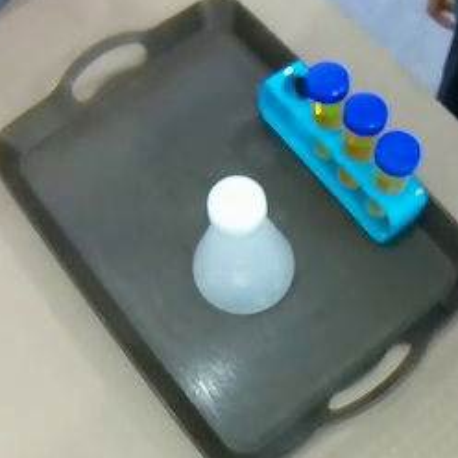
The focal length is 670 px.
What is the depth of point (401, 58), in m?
1.700
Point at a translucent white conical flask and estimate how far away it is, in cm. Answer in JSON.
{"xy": [241, 255], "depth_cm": 48.6}
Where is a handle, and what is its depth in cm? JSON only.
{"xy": [418, 348], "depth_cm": 52.4}
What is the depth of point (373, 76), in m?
0.633
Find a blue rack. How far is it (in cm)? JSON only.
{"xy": [287, 109], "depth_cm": 56.1}
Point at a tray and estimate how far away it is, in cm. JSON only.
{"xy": [109, 172], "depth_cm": 59.3}
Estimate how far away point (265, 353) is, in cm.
54.9
